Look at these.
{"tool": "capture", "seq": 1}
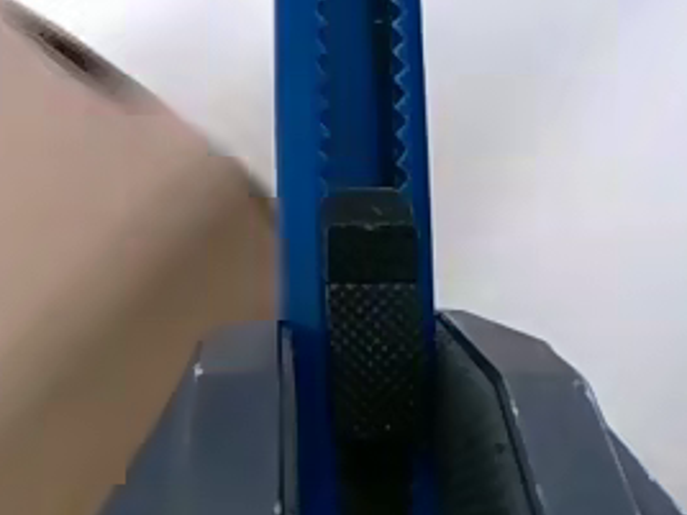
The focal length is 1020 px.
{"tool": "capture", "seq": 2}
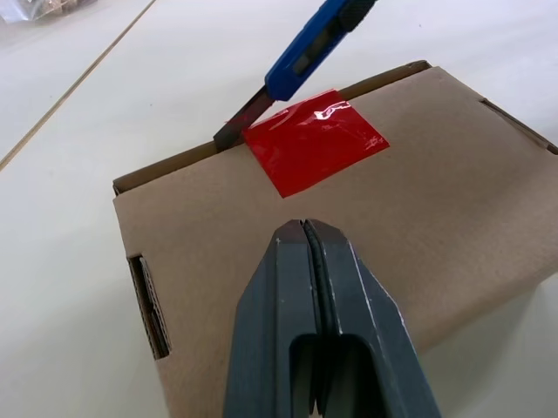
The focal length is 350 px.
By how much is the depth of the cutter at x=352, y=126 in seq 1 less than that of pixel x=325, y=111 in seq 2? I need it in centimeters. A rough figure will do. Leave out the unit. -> 4
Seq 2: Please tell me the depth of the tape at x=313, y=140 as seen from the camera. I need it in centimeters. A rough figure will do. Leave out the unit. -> 13
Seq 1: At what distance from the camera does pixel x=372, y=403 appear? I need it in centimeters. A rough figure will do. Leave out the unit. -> 9
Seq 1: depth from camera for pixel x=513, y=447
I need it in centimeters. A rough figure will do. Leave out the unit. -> 7
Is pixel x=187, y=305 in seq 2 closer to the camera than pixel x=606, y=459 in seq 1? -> no
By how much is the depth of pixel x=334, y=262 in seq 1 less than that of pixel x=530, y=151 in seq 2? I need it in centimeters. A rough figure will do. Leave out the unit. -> 3
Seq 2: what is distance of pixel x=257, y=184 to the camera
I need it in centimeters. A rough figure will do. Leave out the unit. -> 12
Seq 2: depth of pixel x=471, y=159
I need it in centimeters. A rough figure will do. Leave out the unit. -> 12
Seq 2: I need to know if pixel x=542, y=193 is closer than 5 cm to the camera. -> no
